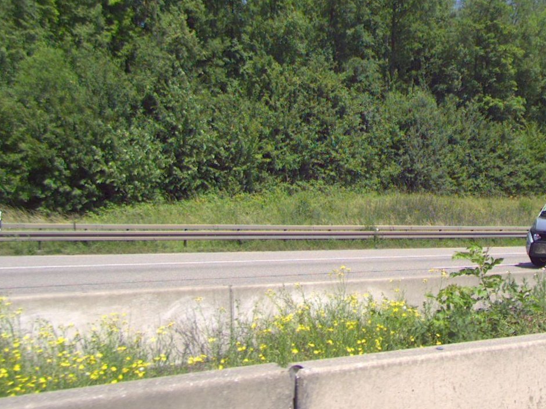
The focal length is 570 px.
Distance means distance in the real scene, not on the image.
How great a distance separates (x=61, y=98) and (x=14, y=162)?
10.7 feet

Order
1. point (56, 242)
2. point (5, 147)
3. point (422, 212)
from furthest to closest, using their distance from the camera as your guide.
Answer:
point (422, 212) > point (5, 147) > point (56, 242)

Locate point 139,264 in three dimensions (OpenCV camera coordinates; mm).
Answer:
(-3073, 1359, 13702)

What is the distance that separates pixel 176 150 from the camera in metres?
28.5

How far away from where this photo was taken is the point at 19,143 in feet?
80.6

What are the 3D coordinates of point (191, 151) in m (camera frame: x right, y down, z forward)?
(-3.85, -2.46, 28.19)

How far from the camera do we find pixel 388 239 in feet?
79.3

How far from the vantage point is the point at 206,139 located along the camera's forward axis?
93.1 feet

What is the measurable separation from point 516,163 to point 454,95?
265 inches

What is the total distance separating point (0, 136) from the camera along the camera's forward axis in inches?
994

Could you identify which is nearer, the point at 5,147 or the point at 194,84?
the point at 5,147

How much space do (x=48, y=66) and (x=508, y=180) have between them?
28.3m

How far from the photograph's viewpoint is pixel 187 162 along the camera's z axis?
2882 centimetres

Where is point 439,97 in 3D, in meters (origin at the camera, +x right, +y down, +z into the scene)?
(12.38, -7.63, 41.34)

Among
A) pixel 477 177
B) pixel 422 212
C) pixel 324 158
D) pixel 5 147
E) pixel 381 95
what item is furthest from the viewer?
pixel 381 95

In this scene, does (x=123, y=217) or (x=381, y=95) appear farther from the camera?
(x=381, y=95)

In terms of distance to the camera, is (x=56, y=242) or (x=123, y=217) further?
(x=123, y=217)

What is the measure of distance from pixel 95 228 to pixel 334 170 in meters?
15.3

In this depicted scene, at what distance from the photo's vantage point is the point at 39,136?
2559cm

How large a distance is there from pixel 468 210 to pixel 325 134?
907 cm

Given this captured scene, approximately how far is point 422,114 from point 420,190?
5.42 m

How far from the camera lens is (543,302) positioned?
3848 mm

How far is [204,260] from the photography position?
49.0 feet
